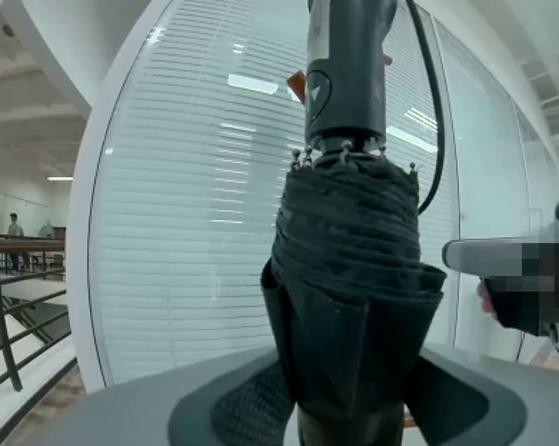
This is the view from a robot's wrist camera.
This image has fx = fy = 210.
[request] Say the depth of the folded black umbrella at (349, 298). I need it in centimeters.
[reply] 6.6 cm.
[request] Can you see whether the spot at pixel (239, 137) or the spot at pixel (335, 55) is farther from the camera?
[reply] The spot at pixel (239, 137).
[request] Which has the larger distance to the camera, the spot at pixel (229, 103) or the spot at pixel (408, 100)?
[reply] The spot at pixel (408, 100).
[request] Q: distance between the spot at pixel (423, 249) and the spot at pixel (229, 103) (centimeters)?
[reply] 67.1 cm.
[request] What's the z-distance of the spot at pixel (373, 356) from the camera (centimeters)?
[reply] 6.7 cm.
[request] what's the real distance the spot at pixel (335, 55) to the folded black umbrella at (349, 298)
I need it in centimeters.
[reply] 10.4 cm.
[request] distance camera the spot at pixel (426, 423)
I need it in centimeters.
[reply] 5.7 cm.
